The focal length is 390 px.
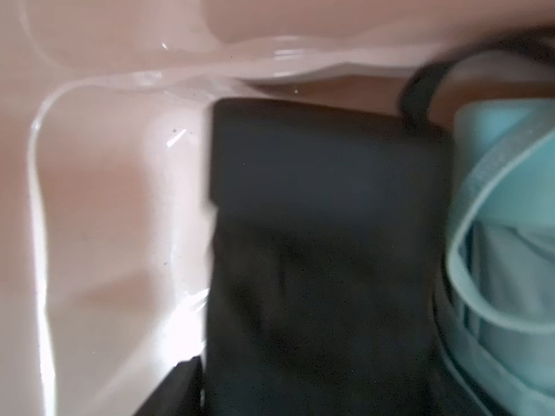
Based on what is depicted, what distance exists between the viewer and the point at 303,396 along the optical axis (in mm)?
80

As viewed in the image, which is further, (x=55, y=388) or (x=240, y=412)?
(x=55, y=388)

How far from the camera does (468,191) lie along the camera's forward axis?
0.08 m

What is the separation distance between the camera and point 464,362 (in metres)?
0.08

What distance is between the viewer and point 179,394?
3.41 inches

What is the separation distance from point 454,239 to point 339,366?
3.3 centimetres

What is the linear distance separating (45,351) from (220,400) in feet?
0.44

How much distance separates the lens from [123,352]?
0.554 ft

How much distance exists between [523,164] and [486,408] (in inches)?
1.88

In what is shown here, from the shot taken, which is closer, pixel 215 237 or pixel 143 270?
pixel 215 237

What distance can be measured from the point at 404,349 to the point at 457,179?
34mm

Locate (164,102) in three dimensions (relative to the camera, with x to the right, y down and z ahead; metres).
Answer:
(-0.040, -0.036, 0.141)

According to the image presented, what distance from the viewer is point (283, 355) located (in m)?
0.08

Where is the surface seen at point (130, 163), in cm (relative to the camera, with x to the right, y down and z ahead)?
(-5.5, -1.7, 15.1)

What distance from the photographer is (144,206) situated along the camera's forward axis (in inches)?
6.00

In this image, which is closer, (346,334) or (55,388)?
(346,334)

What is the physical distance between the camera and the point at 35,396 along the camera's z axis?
192 millimetres
